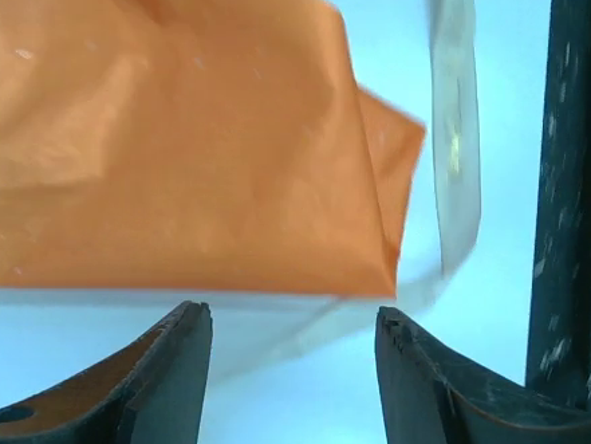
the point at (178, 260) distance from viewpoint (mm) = 249
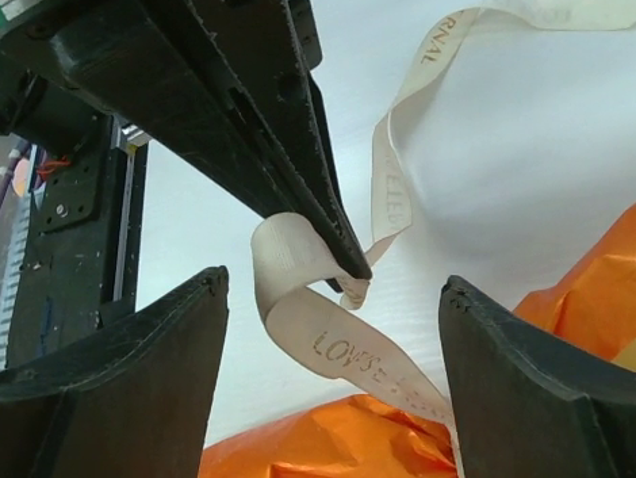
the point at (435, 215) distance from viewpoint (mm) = 315
